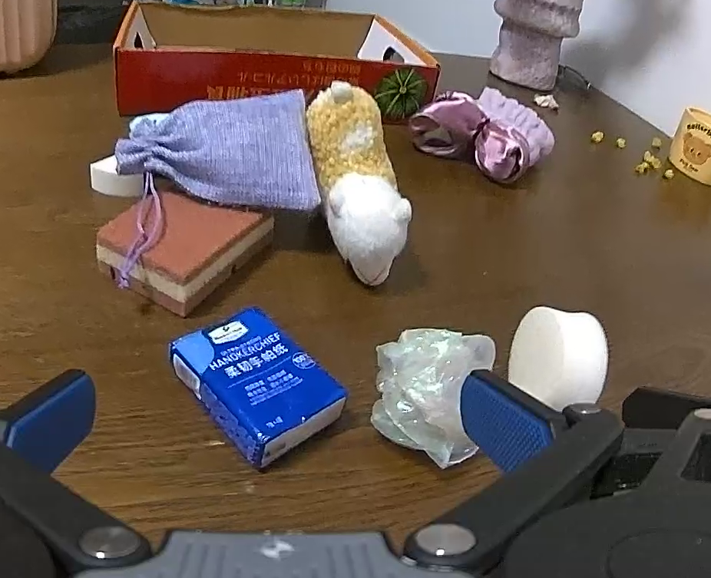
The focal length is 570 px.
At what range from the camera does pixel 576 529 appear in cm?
6.4

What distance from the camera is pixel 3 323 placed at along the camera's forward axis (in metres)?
0.28

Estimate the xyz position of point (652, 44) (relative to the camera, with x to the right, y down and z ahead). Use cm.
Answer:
(50.9, -38.7, 80.3)

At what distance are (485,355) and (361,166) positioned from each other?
170mm

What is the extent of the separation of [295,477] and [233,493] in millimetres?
30

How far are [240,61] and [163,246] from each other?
0.875 ft

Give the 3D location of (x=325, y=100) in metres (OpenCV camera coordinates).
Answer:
(-0.018, -0.125, 0.368)

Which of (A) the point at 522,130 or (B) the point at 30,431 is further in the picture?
(A) the point at 522,130

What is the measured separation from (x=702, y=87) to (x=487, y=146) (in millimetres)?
507

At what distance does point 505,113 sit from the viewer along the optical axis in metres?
0.56

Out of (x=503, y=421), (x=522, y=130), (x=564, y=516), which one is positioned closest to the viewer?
(x=564, y=516)

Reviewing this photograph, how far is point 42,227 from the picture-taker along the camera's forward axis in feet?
1.17

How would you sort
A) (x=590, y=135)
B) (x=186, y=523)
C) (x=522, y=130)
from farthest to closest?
(x=590, y=135)
(x=522, y=130)
(x=186, y=523)

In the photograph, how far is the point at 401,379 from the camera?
258 mm

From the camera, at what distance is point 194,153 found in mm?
343

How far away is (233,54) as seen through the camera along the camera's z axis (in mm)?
496

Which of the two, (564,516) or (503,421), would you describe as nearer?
(564,516)

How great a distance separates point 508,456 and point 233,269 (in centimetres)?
26.2

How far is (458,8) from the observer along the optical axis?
1337 mm

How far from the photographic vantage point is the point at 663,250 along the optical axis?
0.49m

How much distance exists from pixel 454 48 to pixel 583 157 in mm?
878

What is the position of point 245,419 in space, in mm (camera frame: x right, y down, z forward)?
(-47, 57, 244)

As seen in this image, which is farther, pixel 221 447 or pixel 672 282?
pixel 672 282
